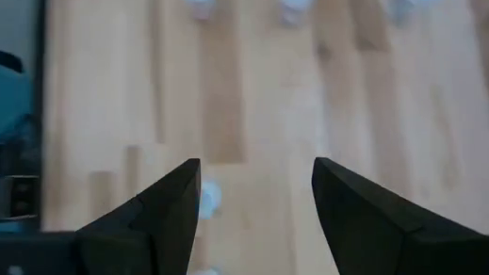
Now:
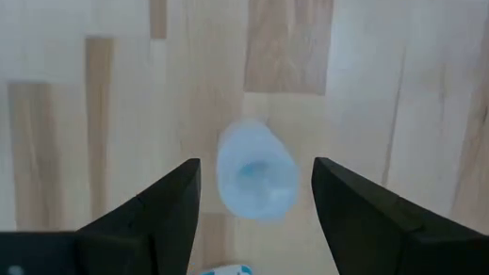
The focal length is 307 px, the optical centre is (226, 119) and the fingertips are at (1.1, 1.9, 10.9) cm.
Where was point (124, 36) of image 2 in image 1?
[144, 143]
